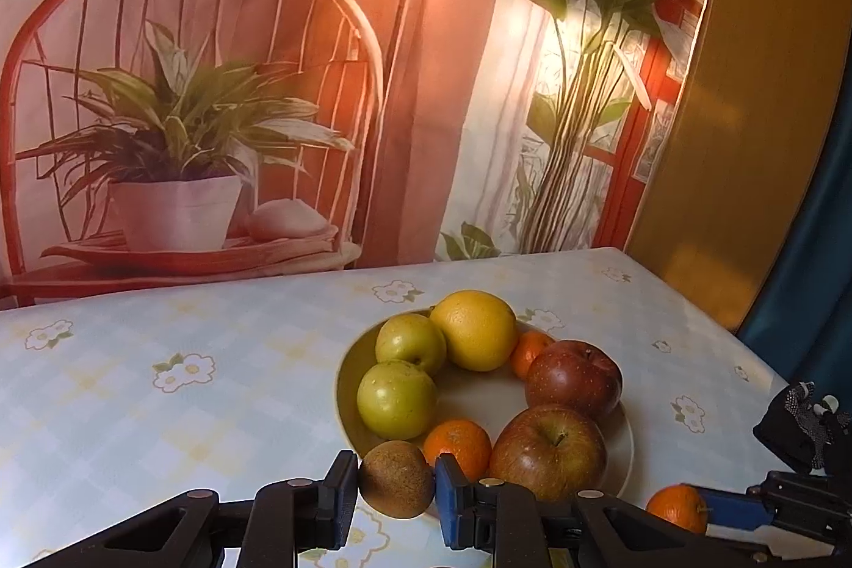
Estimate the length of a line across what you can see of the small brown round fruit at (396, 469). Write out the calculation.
Physical size ≈ 2.7 cm
Opposite edges: (396, 440), (396, 518)
Apparent size = 518 - 440 = 78 px
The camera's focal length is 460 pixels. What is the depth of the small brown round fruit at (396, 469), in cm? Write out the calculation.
Distance from the camera = focal length * physical size / apparent size = 460 * 2.7 / 78 = 15.9 cm
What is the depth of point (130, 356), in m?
0.29
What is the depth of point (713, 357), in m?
0.41
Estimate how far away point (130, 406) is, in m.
0.26
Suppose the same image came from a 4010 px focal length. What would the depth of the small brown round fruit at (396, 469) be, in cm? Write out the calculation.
Distance from the camera = focal length * physical size / apparent size = 4010 * 2.7 / 78 = 138.8 cm
